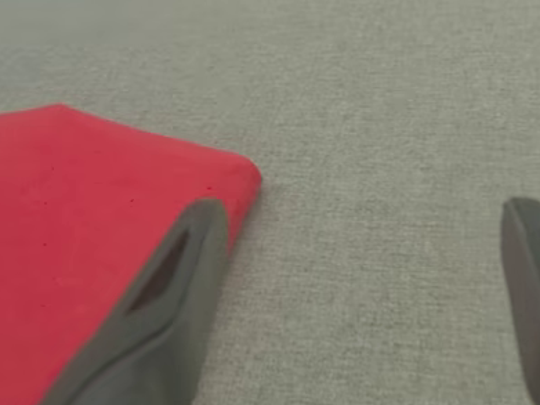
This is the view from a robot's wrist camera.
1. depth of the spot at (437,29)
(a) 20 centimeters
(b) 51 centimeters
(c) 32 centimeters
(c) 32 centimeters
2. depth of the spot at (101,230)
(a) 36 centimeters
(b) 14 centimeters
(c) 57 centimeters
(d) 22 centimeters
(d) 22 centimeters
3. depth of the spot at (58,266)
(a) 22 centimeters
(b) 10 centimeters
(a) 22 centimeters
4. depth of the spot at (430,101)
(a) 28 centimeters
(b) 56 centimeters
(a) 28 centimeters
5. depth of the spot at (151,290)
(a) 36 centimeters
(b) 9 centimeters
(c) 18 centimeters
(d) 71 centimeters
(b) 9 centimeters
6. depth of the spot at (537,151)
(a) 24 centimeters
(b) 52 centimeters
(a) 24 centimeters
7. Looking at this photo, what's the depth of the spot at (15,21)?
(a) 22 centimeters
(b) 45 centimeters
(b) 45 centimeters
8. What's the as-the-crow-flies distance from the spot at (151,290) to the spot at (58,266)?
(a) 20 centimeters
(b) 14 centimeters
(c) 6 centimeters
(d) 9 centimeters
(b) 14 centimeters
